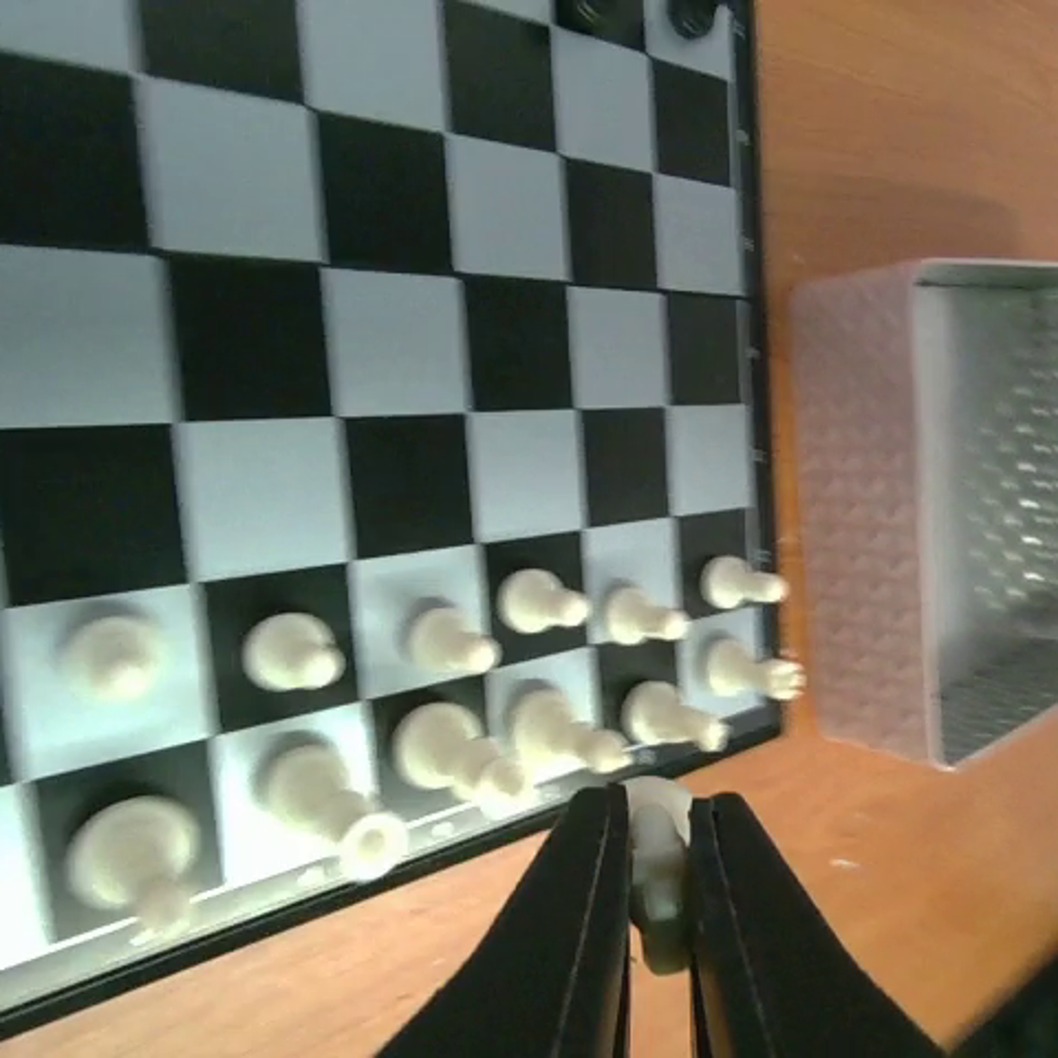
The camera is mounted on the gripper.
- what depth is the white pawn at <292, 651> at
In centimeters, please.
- That's 17.4 cm.
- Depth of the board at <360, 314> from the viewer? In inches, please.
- Estimated at 7.4 in.
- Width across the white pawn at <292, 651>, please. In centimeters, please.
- It's about 1.9 cm across.
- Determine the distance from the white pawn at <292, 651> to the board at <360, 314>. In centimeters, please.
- About 7.3 cm, straight-line.
